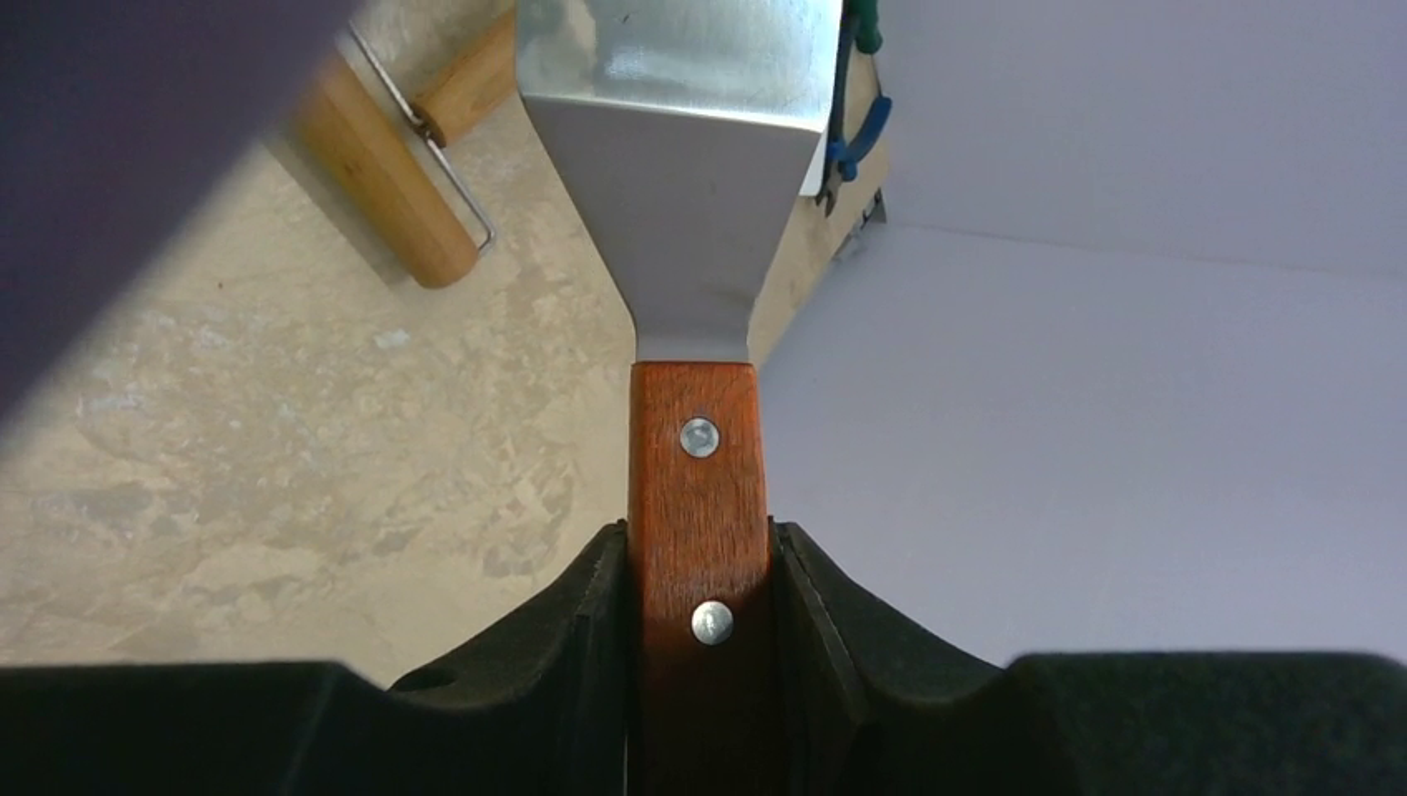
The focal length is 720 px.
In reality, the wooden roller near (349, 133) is 1.1 inches wide.
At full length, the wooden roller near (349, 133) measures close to 3.3 inches.
